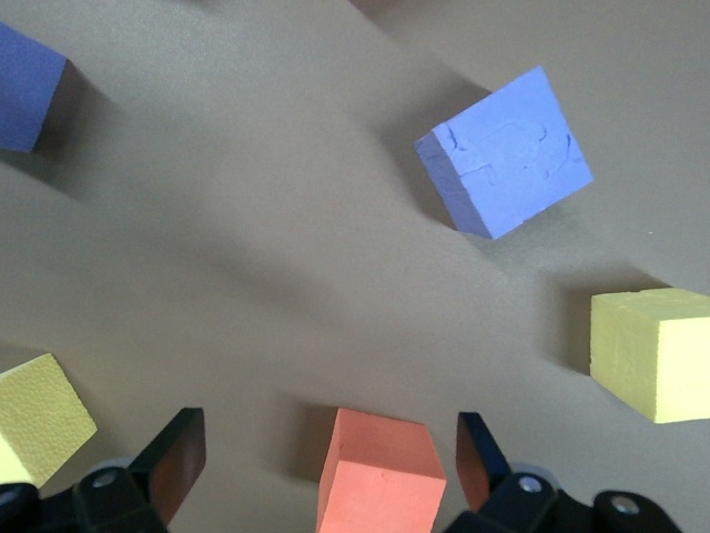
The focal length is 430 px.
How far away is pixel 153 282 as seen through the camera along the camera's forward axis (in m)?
0.265

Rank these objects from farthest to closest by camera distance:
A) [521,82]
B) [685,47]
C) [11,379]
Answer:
[685,47] → [11,379] → [521,82]

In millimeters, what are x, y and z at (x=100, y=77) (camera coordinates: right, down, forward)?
(-147, -111, 243)

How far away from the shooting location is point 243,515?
296 millimetres

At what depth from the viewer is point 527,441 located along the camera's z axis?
0.979 feet

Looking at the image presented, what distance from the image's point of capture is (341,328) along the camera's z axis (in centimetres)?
27.7

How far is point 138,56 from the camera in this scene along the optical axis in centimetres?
24.2

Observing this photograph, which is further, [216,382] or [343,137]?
[216,382]

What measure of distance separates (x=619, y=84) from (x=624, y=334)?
15.2 centimetres

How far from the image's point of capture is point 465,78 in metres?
0.254

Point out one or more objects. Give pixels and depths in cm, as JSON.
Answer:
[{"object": "matte orange cube", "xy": [379, 472], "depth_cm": 23.2}]

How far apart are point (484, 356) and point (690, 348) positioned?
11.2cm

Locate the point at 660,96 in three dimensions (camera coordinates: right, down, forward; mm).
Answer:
(186, -108, 262)

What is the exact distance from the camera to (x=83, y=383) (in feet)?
0.897

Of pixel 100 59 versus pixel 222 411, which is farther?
pixel 222 411

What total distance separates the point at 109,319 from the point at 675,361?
330 millimetres

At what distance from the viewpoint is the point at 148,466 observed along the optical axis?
115 millimetres

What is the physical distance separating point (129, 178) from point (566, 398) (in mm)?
316
